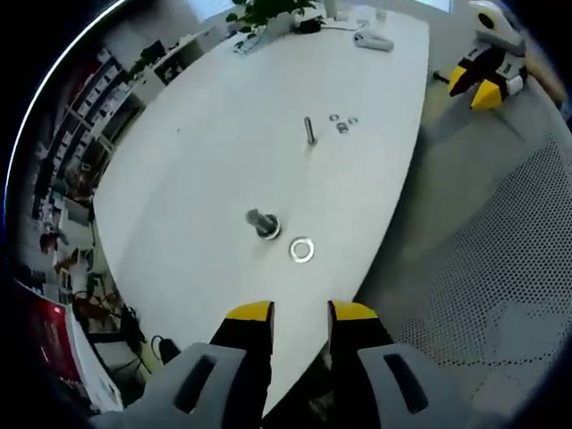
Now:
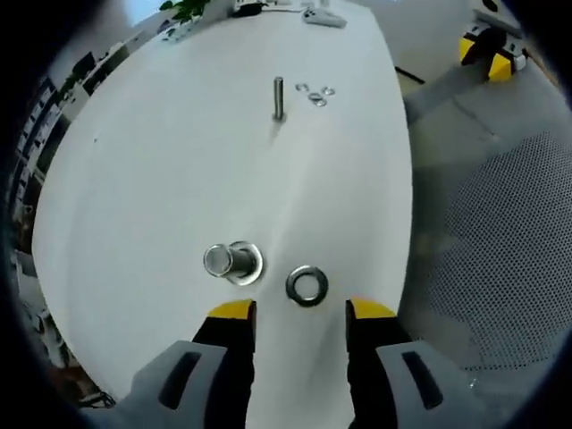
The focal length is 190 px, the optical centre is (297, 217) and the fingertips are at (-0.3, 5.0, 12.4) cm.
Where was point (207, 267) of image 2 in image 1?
[246, 217]
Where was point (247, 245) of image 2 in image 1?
[272, 217]
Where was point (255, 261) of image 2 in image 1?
[275, 225]
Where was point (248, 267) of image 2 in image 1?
[270, 229]
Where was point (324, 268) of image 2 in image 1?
[316, 242]
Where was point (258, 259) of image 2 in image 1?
[277, 225]
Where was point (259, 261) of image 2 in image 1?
[278, 227]
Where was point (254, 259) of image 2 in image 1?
[275, 224]
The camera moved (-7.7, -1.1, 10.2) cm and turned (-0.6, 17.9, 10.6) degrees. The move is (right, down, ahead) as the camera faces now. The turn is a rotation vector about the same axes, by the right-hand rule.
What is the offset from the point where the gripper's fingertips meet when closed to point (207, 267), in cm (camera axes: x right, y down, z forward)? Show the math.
Match in image 1: (246, 217)
Lens distortion: too large to triangulate
Depth by eye ≈ 9.3 cm
Right of the camera ≈ -4.9 cm
Down from the camera ≈ 2.8 cm
Offset = (right, down, depth) - fingertips = (-4.9, 2.8, 9.3) - (-0.3, 5.0, 12.4) = (-4.6, -2.2, -3.1) cm
Would the fingertips close on that exact spot? no
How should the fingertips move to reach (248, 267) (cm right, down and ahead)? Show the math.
Match in image 1: (270, 229)
Lens distortion: small
Without the rotation = (270, 229) rotated by (0.6, -17.9, -10.6) degrees = (208, 239)
Shift in x = 208 - 248 = -40 px
Pixels from centre = 208 - 297 = -89 px
Depth = (focal length * move right - pixels from centre * move ahead) / shift = (190 * (-7.7) - (-89) * 10.2) / (-40) = (-1463 - (-907.8)) / (-40) = -555.2 / (-40) = 13.9 cm
Right of the camera ≈ -3.7 cm
Down from the camera ≈ 3.8 cm
Offset = (right, down, depth) - fingertips = (-3.7, 3.8, 13.9) - (-0.3, 5.0, 12.4) = (-3.4, -1.2, 1.5) cm
Would the fingertips close on that exact spot? maybe
